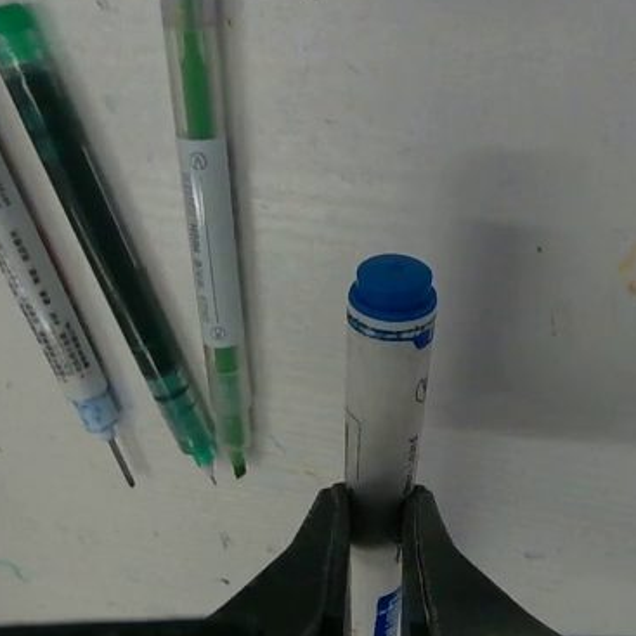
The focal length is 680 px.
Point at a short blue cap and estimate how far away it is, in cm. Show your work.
Location: (394, 290)
Edges: (350, 288), (434, 288)
Apparent size = 434 - 350 = 84 px
True size ~ 1.3 cm
Distance from the camera = focal length * true size / apparent size = 680 * 1.3 / 84 = 10.5 cm
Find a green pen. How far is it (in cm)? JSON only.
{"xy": [9, 26], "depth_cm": 13.1}
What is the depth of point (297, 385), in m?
0.172
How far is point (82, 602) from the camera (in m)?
0.260
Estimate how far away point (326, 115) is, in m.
0.132
